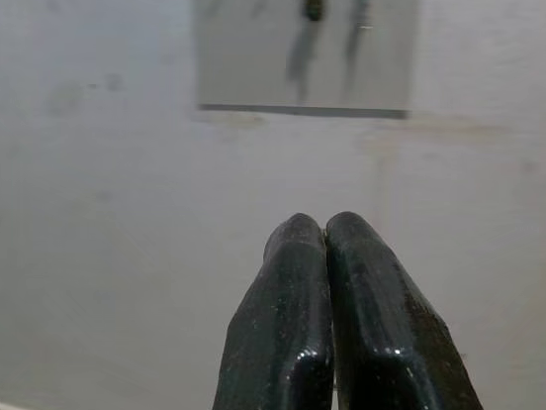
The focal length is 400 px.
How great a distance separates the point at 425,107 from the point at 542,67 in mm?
131

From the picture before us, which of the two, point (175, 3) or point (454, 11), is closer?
point (454, 11)

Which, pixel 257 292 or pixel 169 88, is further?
pixel 169 88

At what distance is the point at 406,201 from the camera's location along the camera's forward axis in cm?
53.6

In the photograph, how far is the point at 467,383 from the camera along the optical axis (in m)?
0.057

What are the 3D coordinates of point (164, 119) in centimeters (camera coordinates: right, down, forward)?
(-16.0, -12.7, 60.3)

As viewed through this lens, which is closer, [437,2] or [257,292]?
[257,292]

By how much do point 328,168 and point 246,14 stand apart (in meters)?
0.227

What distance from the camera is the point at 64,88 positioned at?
2.092 ft

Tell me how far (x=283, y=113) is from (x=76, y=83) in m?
0.334

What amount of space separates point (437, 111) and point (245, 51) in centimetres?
25.8

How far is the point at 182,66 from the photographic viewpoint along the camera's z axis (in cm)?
56.9

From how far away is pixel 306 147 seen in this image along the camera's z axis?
55.2 cm

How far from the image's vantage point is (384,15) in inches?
18.53

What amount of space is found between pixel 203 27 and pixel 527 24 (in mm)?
392

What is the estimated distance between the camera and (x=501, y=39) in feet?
1.474

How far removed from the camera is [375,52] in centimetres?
48.6

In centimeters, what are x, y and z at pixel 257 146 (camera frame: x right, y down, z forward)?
(-2.1, -8.3, 57.2)

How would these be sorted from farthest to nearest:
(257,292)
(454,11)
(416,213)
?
(416,213) → (454,11) → (257,292)

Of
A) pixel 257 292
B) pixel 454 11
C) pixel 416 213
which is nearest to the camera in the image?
pixel 257 292

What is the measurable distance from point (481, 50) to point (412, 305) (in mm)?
493

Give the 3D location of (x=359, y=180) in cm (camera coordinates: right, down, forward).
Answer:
(11.8, -3.3, 54.5)

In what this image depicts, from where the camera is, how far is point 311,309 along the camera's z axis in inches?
2.41
